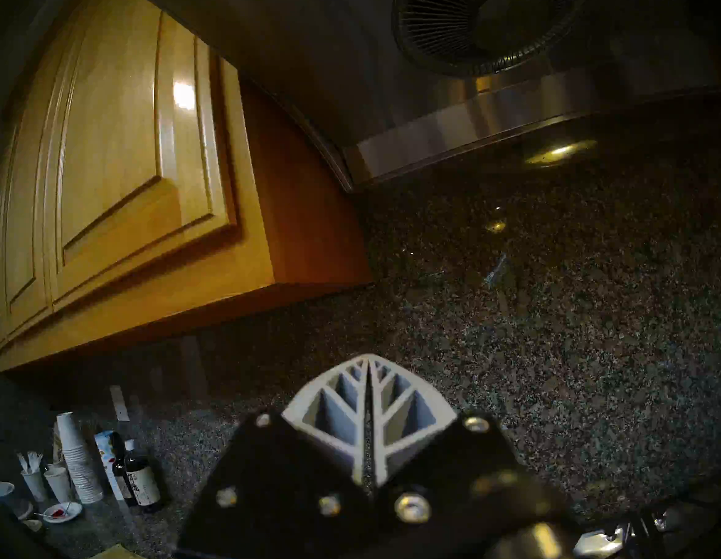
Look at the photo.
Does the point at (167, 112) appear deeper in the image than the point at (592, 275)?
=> nope
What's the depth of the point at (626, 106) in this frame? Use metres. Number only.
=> 0.336
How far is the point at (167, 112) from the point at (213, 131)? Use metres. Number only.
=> 0.080
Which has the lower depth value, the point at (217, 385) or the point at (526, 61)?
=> point at (526, 61)
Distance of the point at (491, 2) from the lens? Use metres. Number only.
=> 0.221
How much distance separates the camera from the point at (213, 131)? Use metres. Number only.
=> 0.260
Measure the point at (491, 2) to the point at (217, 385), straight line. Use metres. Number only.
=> 0.780
